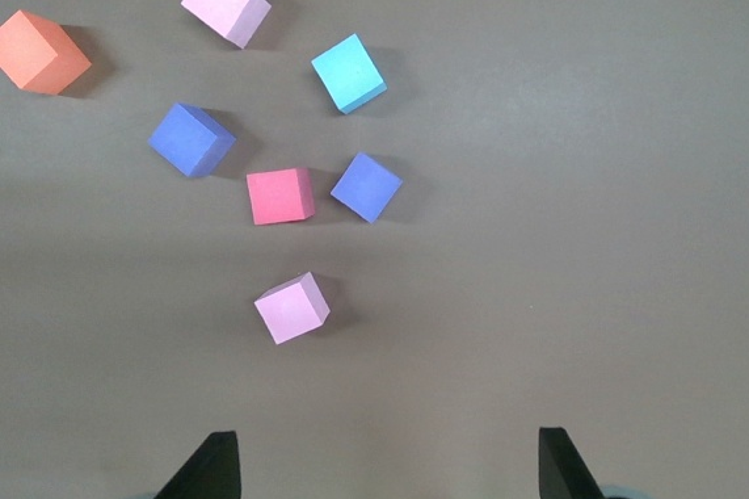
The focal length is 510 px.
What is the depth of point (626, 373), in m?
0.68
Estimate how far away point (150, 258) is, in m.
0.66
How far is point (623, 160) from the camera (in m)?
0.63
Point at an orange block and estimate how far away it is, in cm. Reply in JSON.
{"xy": [42, 59], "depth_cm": 56.3}
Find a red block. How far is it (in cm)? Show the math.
Position in the image: (281, 192)
Edges: (250, 200), (311, 192)
Size in pixels = √((311 - 250)² + (200 - 192)²) = 62 px
Physical size ≈ 7.1 cm
Depth = focal length × physical size / size in pixels = 510 × 7.1 / 62 = 58.4 cm
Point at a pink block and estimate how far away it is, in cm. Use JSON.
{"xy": [223, 0], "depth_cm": 55.1}
